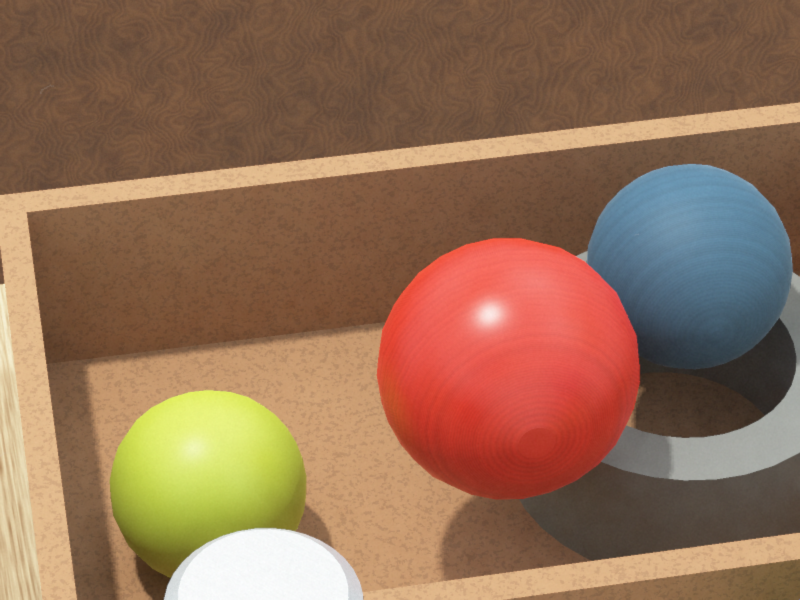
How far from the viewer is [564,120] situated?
151.3 cm

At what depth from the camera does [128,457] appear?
2.961ft

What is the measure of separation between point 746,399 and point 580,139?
4.21 inches

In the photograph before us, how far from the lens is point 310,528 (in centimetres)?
94.9

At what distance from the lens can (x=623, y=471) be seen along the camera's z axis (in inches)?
35.58

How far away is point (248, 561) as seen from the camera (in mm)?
767

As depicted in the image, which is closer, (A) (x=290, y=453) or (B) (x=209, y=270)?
(A) (x=290, y=453)

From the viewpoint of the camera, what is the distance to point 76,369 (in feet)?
3.283

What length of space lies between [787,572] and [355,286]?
21.9cm

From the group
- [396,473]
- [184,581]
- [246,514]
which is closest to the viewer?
[184,581]

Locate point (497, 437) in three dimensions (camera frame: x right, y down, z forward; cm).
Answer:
(2.9, 4.1, 85.2)

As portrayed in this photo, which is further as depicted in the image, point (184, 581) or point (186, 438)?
point (186, 438)

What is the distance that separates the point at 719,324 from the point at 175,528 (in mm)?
183

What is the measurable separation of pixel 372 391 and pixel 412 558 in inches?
3.03

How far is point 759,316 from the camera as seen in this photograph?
2.997 ft

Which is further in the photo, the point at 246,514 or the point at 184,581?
the point at 246,514

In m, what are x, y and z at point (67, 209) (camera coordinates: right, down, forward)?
(-0.110, -0.030, 0.955)

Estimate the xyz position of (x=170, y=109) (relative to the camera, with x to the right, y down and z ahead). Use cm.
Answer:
(-11.6, -9.6, 144.8)

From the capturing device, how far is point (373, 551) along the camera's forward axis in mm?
942

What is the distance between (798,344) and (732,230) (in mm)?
59

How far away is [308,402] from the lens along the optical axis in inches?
38.97

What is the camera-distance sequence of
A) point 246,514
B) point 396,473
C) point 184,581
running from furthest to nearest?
1. point 396,473
2. point 246,514
3. point 184,581

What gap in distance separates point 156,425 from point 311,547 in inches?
5.66
